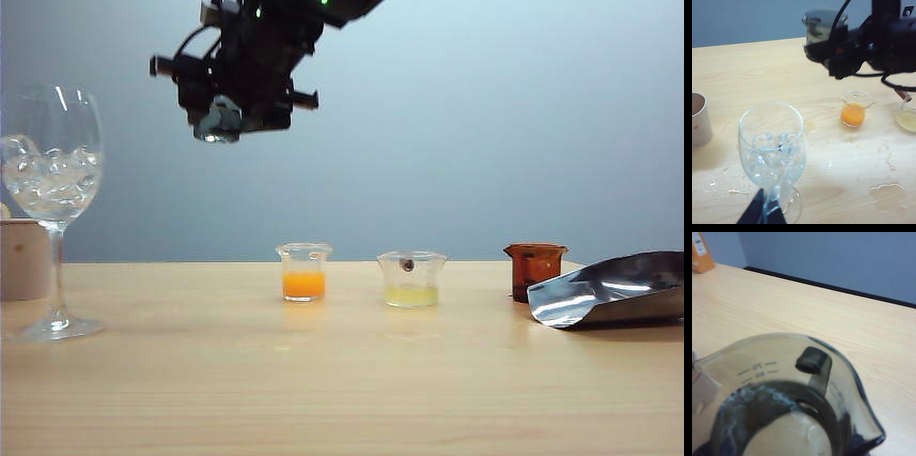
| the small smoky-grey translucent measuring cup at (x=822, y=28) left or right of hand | right |
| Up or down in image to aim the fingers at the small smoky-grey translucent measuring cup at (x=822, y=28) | up |
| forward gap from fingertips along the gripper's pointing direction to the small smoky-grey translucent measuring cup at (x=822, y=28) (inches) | 9.9 |
